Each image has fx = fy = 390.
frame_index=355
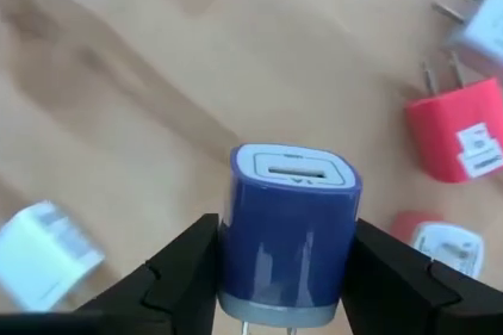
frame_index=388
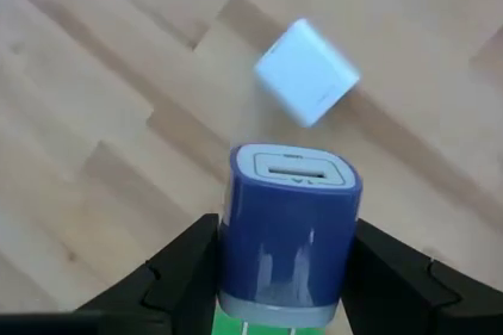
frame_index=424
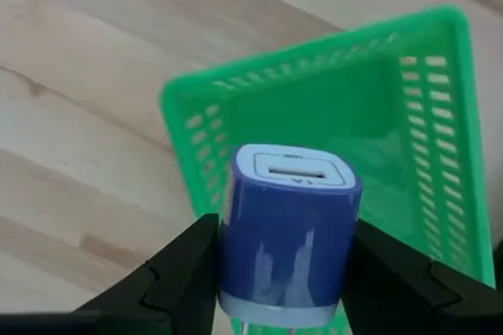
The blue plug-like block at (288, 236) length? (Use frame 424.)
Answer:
Approximately 4.3 cm.
